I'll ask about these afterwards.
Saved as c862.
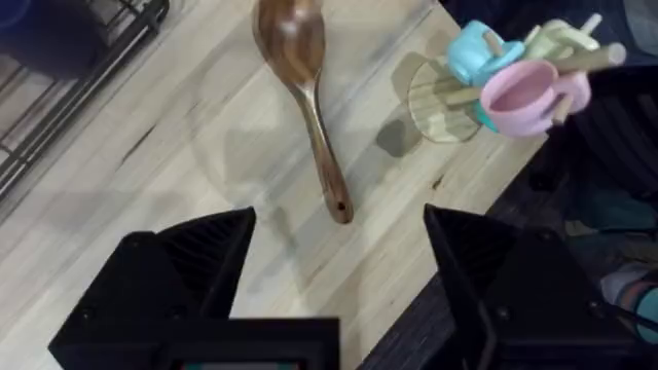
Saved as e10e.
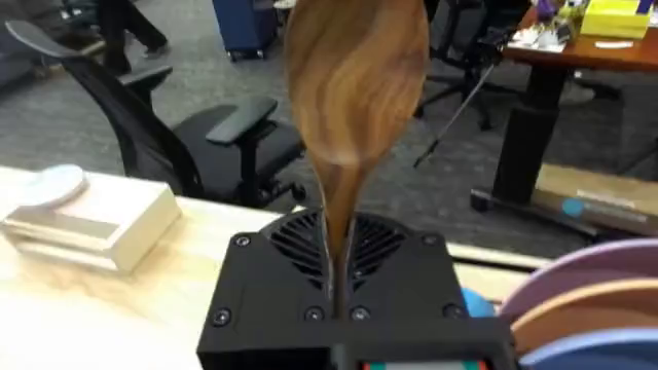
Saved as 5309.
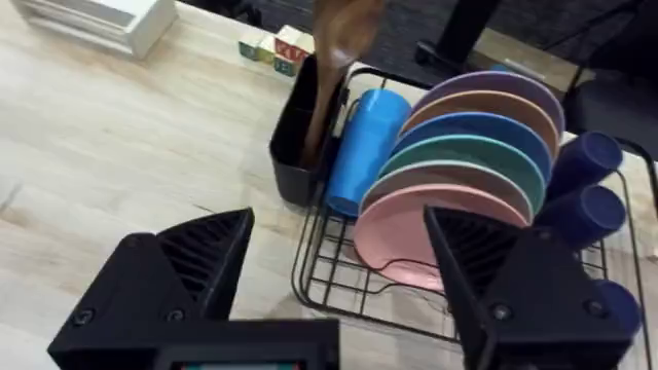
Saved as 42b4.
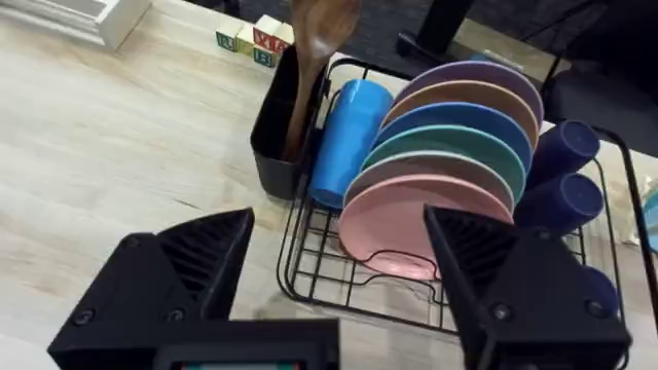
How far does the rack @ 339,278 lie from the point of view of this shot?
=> ~17.6 in
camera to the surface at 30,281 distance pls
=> ~15.4 in
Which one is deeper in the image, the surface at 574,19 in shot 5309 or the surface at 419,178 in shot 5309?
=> the surface at 574,19 in shot 5309
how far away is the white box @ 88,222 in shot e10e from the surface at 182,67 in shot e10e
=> ~129.1 in
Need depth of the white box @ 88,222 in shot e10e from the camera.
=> ~17.7 in
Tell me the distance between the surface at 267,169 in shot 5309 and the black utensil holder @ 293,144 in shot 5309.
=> ~3.0 in
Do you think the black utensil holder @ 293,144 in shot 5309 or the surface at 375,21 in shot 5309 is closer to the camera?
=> the surface at 375,21 in shot 5309
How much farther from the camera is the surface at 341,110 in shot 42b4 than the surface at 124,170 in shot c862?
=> 3.2 in
